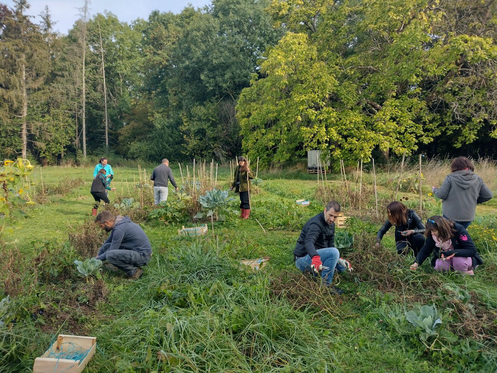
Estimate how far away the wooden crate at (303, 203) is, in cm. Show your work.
Edge pixels: (295, 202), (310, 202)
Physical span ≈ 36.4 cm
Span in the image = 310 - 295 = 15 px
Focal length ≈ 340 px
Depth = focal length × physical span / span in the image = 340 × 36.4 / 15 = 825.1 cm
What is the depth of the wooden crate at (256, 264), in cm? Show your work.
Edge pixels: (240, 262), (269, 260)
Physical span ≈ 38.3 cm
Span in the image = √((269 - 240)² + (262 - 260)²) = 29 px
Depth = focal length × physical span / span in the image = 340 × 38.3 / 29 = 449.0 cm
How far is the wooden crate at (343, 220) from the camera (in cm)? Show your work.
Edge pixels: (343, 213), (335, 226)
Physical span ≈ 29.2 cm
Span in the image = √((343 - 335)² + (226 - 213)²) = 15 px
Depth = focal length × physical span / span in the image = 340 × 29.2 / 15 = 661.9 cm
